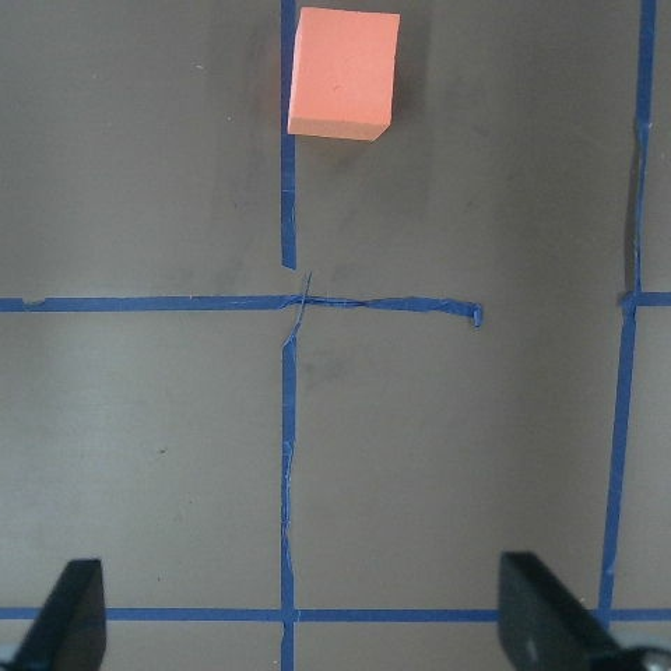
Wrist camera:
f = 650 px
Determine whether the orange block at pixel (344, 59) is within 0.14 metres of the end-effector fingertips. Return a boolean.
False
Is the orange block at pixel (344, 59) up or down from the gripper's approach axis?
Up
